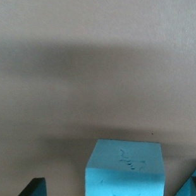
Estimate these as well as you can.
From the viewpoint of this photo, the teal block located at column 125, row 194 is 0.19 m away.
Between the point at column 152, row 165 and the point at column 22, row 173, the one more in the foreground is the point at column 152, row 165.
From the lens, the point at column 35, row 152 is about 0.26 m away.
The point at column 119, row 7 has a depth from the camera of 0.21 m.
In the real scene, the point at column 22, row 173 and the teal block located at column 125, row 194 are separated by 0.12 m, point to point.
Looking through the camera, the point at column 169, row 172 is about 0.24 m away.
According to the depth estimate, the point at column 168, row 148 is 0.23 m from the camera.
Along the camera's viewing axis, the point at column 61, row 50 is 0.23 m out.
